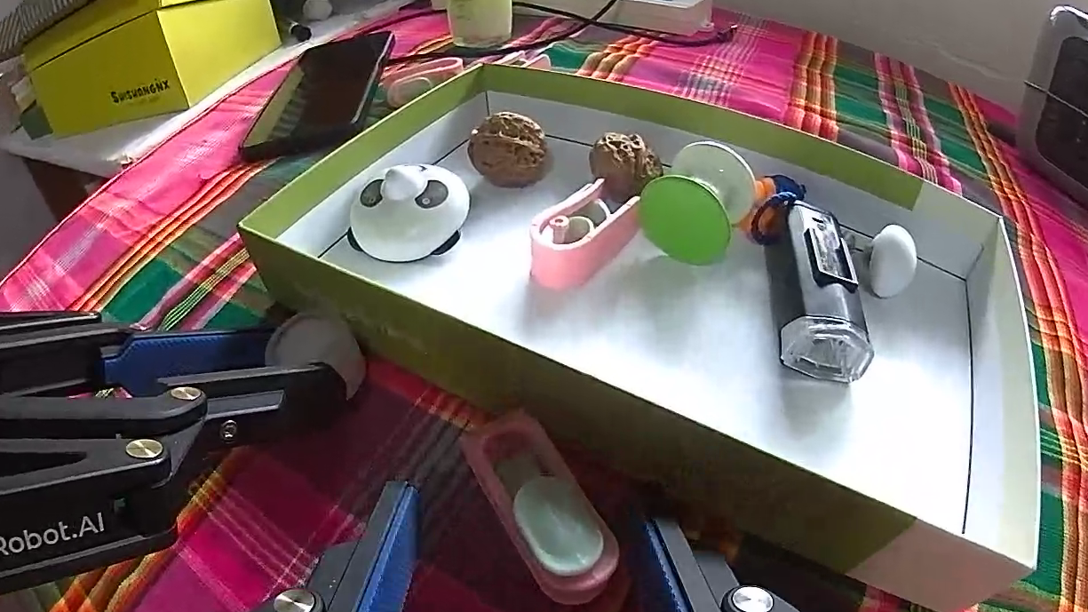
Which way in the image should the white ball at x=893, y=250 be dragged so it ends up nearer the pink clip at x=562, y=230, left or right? left
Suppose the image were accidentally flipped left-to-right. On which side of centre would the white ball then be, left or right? left
